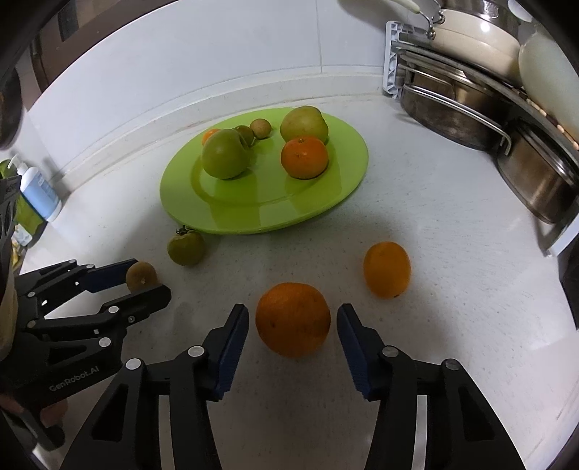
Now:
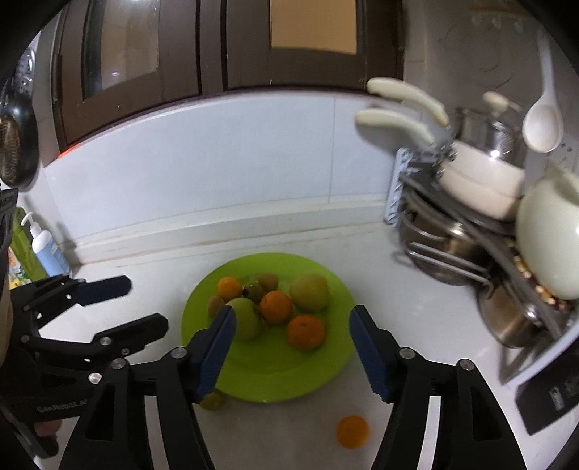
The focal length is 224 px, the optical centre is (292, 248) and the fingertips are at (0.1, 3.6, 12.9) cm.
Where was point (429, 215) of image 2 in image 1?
[431, 65]
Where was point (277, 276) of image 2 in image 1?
[269, 123]
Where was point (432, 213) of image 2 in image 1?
[434, 63]
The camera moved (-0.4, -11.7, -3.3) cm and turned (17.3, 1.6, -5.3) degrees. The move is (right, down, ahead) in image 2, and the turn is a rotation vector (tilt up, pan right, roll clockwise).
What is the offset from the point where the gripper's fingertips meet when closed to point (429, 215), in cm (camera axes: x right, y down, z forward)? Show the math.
Same point in image 1: (431, 65)
Lens distortion: too large to triangulate
Depth by eye ≈ 28.2 cm
Right of the camera ≈ 20.1 cm
Down from the camera ≈ -4.8 cm
From the fingertips = (right, down, depth) - fingertips = (20.1, -4.8, 28.2) - (0.1, 3.6, 12.9) = (20.0, -8.4, 15.3) cm
If I closed now, would that point be between the fingertips? no
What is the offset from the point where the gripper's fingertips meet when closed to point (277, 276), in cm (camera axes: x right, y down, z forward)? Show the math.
Same point in image 1: (269, 123)
Lens distortion: too large to triangulate
Depth by eye ≈ 30.6 cm
Right of the camera ≈ -2.1 cm
Down from the camera ≈ 4.0 cm
From the fingertips = (right, down, depth) - fingertips = (-2.1, 4.0, 30.6) - (0.1, 3.6, 12.9) = (-2.2, 0.4, 17.7) cm
If I closed now, would that point be between the fingertips? no
